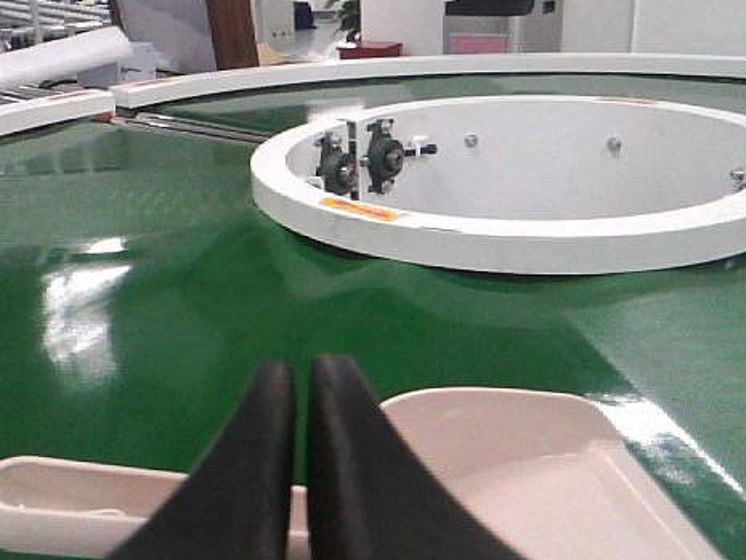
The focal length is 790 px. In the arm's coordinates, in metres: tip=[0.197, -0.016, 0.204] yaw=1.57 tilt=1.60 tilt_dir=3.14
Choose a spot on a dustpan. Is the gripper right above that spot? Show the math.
Dustpan: at (562, 495)
Going straight down, the gripper lands: below the picture
Error right in the picture ≈ 0.116 m
Error up in the picture ≈ 0.198 m
Picture right, in the arm's axes = (cos(yaw), sin(yaw)) = (cos(1.57), sin(1.57)) = (0.001, 1.000)
Picture up, in the arm's axes = (-sin(yaw), cos(yaw)) = (-1.000, 0.001)
Move = error right · picture right + error up · picture up = 0.116 · (0.001, 1.000) + 0.198 · (-1.000, 0.001) = (-0.198, 0.116) m
New position = tip + move = (0.197, -0.016) + (-0.198, 0.116) = (-0.001, 0.100) m
Length of the move = √((-0.198)² + 0.116²) = 0.229 m
Lined up (within 0.02 m)? 0.229 ≥ 0.02, so no
